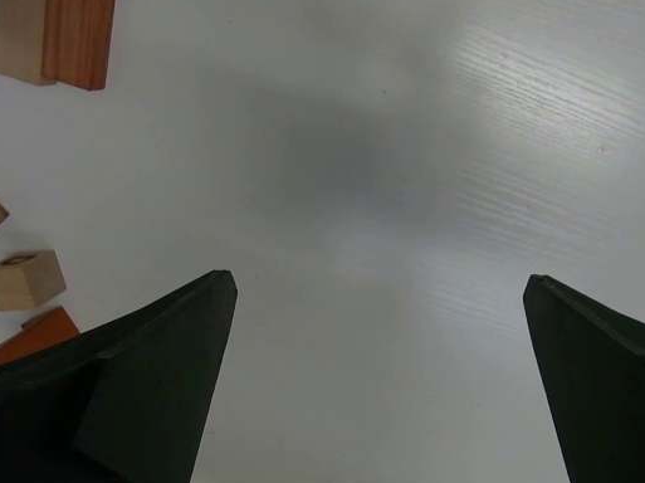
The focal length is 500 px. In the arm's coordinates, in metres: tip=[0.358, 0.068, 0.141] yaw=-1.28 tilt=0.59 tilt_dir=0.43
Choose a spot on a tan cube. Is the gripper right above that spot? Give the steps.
Tan cube: at (25, 281)
Where the gripper would land: (401, 180)
Gap right in the image ≈ -0.237 m
Gap up in the image ≈ -0.063 m
Image right, in the arm's axes = (cos(yaw), sin(yaw)) = (cos(-1.28), sin(-1.28)) = (0.287, -0.958)
Image up, in the arm's axes = (-sin(yaw), cos(yaw)) = (0.958, 0.287)
Move = gap right × image right + gap up × image up = -0.237 × (0.287, -0.958) + (-0.063) × (0.958, 0.287) = (-0.128, 0.209) m
Goal = tip + move = (0.358, 0.068) + (-0.128, 0.209) = (0.230, 0.277) m
Length of the move = √((-0.128)² + 0.209²) = 0.245 m
Lined up (within 0.02 m)? 0.245 ≥ 0.02, so no
